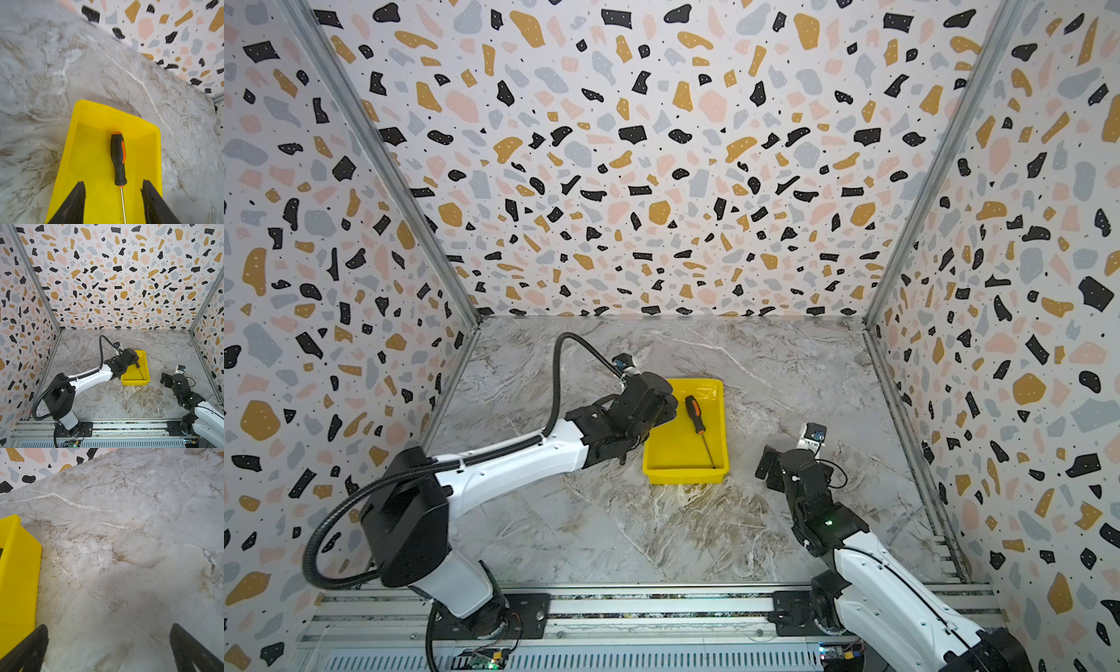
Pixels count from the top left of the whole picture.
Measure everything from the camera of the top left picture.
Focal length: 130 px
Input: Looking at the image, how far left or right of the fingertips is the yellow bin at (93, 110)? (in cm) Roughly is fine. Just the number. Positive means right.
Output: -4
Input: How far does the TCP still need to travel forward to reach the level of the screwdriver at (118, 158)? (in cm) Roughly is fine. Just the number.
Output: 13
Input: Where along the depth axis is the yellow bin at (93, 110), counting from the camera? (in cm) Roughly is fine. Just the number.
Output: 23
